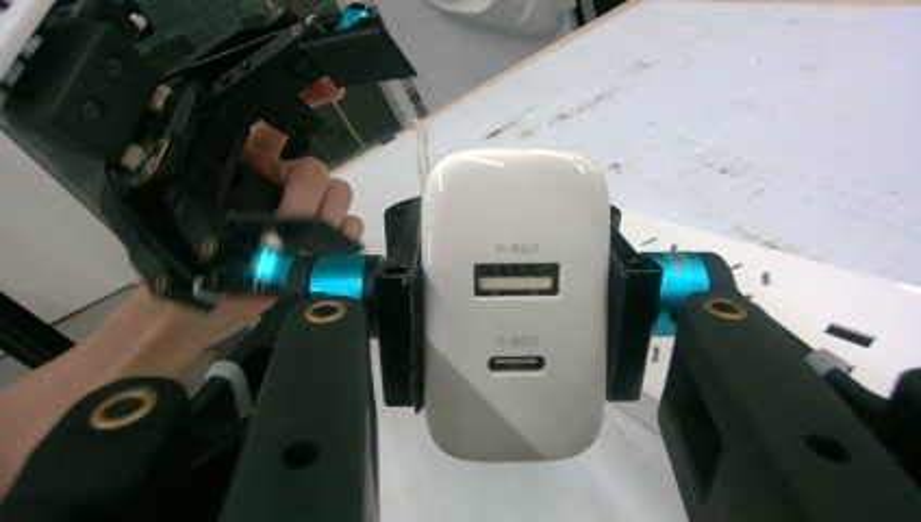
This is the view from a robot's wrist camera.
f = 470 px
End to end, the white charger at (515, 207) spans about 5.9 cm.
